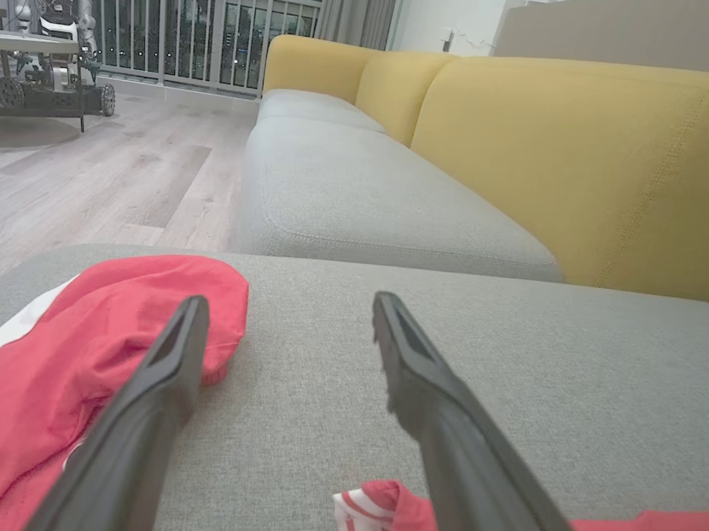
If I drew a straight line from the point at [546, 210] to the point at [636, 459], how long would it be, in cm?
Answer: Roughly 67.9 cm
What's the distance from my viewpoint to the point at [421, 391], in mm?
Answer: Roughly 79 mm
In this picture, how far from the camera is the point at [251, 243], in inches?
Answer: Roughly 27.2 in
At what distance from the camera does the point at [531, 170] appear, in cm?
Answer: Roughly 97.2 cm
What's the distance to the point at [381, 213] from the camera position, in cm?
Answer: Roughly 73.3 cm
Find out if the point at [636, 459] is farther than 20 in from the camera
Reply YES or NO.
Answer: NO
